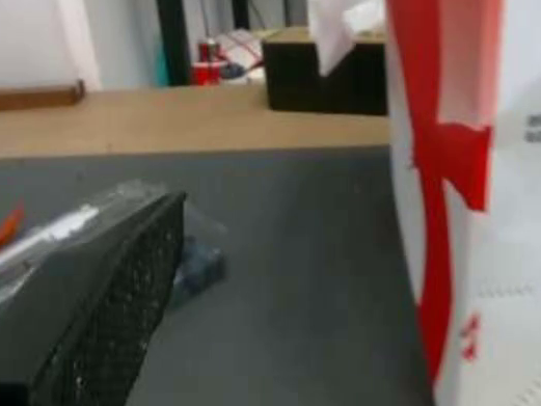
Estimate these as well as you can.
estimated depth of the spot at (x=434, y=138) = 24.8cm
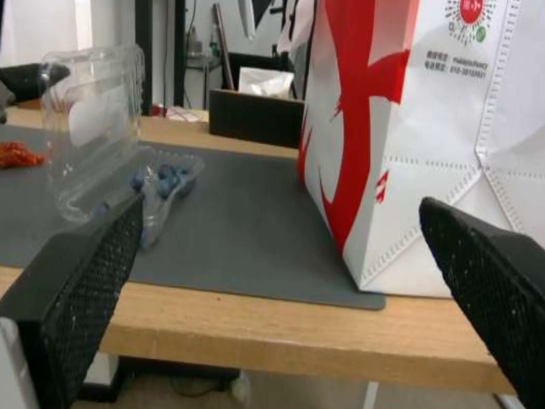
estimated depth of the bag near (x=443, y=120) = 27.7cm
